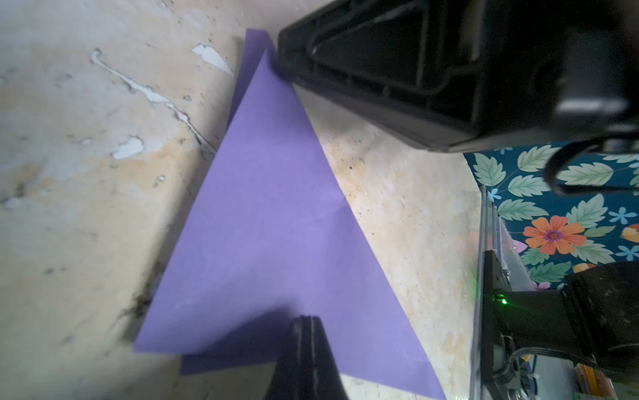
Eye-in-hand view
To be level with the paper at (x=270, y=225), the gripper must still advance 1 inch.
Horizontally, the paper at (x=270, y=225) is offset from the gripper to the left.
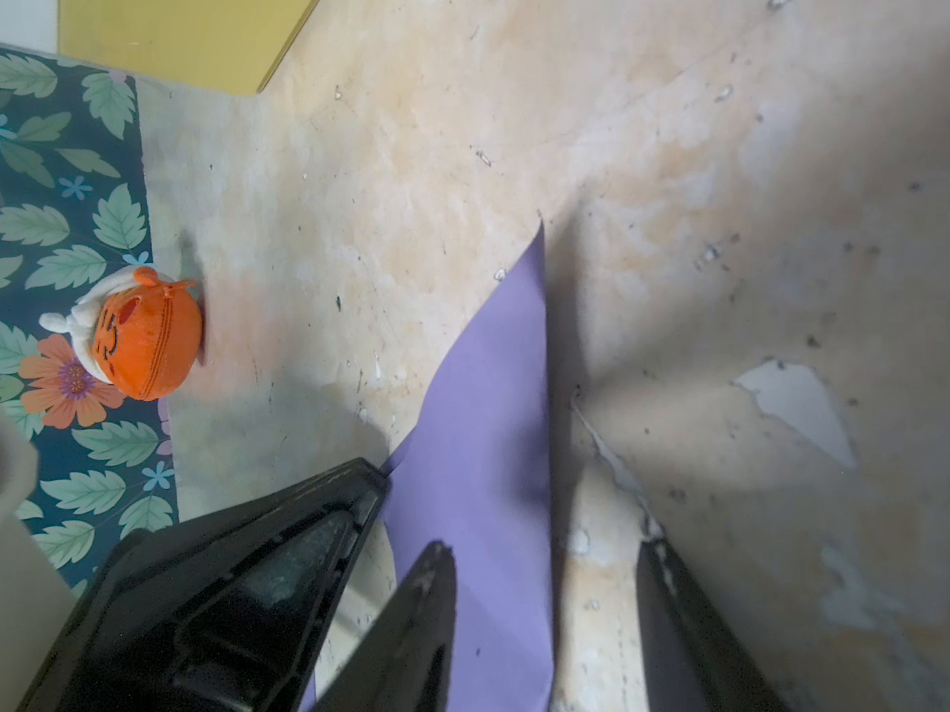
Horizontally, the purple paper at (x=489, y=403) is offset from the gripper to the left.
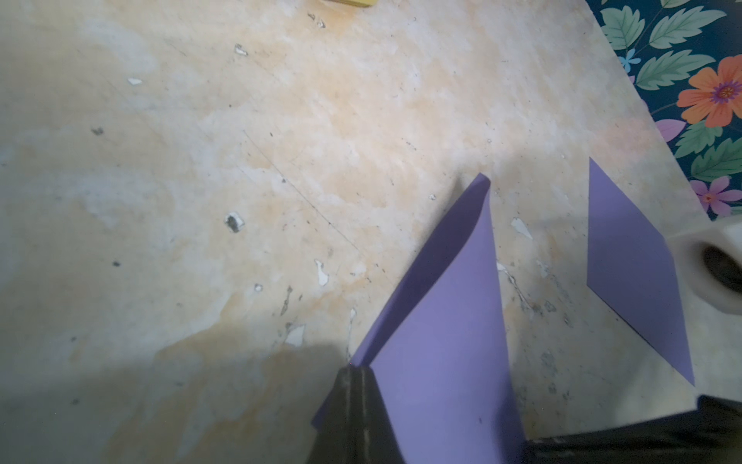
Horizontally, the paper at (x=441, y=321) is offset from the gripper to the right.
